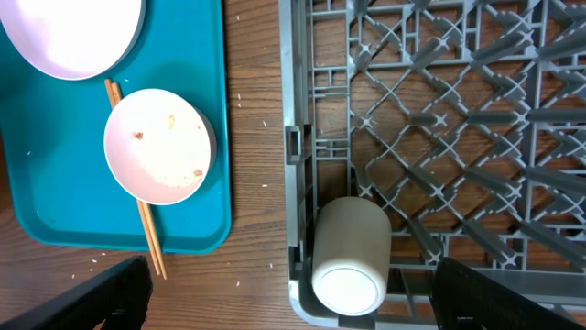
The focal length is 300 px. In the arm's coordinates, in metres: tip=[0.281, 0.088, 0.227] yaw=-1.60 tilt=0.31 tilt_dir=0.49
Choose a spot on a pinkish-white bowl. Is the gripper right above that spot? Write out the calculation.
Pinkish-white bowl: pixel (141, 108)
Where the gripper would land: (324, 162)
Error right in the picture ≈ -0.197 m
Error up in the picture ≈ 0.055 m
Picture right, in the arm's axes = (cos(yaw), sin(yaw)) = (cos(-1.60), sin(-1.60)) = (-0.029, -1.000)
Picture up, in the arm's axes = (-sin(yaw), cos(yaw)) = (1.000, -0.029)
Move = error right × picture right + error up × picture up = -0.197 × (-0.029, -1.000) + 0.055 × (1.000, -0.029) = (0.061, 0.195) m
Goal = tip + move = (0.281, 0.088) + (0.061, 0.195) = (0.342, 0.283) m
Distance to move = √(0.061² + 0.195²) = 0.204 m
Lined up (within 0.02 m)? 0.204 ≥ 0.02, so no
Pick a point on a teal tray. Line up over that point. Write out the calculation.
Teal tray: pixel (74, 206)
Where the gripper would land: (324, 162)
Error right in the picture ≈ -0.330 m
Error up in the picture ≈ -0.073 m
Picture right, in the arm's axes = (cos(yaw), sin(yaw)) = (cos(-1.60), sin(-1.60)) = (-0.029, -1.000)
Picture up, in the arm's axes = (-sin(yaw), cos(yaw)) = (1.000, -0.029)
Move = error right × picture right + error up × picture up = -0.330 × (-0.029, -1.000) + (-0.073) × (1.000, -0.029) = (-0.063, 0.332) m
Goal = tip + move = (0.281, 0.088) + (-0.063, 0.332) = (0.218, 0.420) m
Distance to move = √((-0.063)² + 0.332²) = 0.338 m
Already lined up (within 0.02 m)? 0.338 ≥ 0.02, so no
